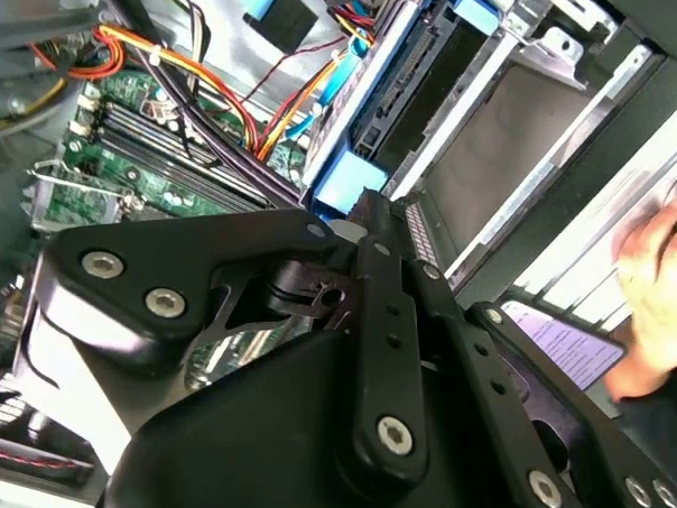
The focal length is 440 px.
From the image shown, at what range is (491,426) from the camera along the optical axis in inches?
2.95

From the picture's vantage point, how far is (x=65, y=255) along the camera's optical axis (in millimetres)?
70

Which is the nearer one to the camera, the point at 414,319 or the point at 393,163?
the point at 414,319

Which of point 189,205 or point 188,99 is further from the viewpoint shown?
point 189,205

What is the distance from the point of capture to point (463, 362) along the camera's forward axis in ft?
0.295

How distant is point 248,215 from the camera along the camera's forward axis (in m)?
0.105

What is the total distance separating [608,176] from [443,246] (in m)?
0.104

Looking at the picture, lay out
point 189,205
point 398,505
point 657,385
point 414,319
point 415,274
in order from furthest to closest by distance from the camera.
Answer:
1. point 657,385
2. point 189,205
3. point 415,274
4. point 414,319
5. point 398,505

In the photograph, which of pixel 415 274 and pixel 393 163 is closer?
pixel 415 274

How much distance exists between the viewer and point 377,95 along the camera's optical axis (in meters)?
0.185

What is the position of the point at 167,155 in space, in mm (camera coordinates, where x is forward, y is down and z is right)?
(327, -73, -126)

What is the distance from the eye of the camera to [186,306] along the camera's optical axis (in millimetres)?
73

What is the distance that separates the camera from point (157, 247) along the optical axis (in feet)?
0.268

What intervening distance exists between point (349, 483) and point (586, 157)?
16.3 cm

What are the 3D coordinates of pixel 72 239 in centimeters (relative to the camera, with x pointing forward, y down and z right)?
(7.3, -0.2, -4.4)

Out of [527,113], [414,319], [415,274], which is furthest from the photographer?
[527,113]

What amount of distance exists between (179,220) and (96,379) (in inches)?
1.43

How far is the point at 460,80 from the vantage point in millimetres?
177

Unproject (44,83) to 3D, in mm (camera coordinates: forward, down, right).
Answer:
(300, -116, -201)

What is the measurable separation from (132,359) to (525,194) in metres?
0.168

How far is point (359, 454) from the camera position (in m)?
0.060

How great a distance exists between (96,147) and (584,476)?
35.3cm

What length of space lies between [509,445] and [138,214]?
13.60 inches
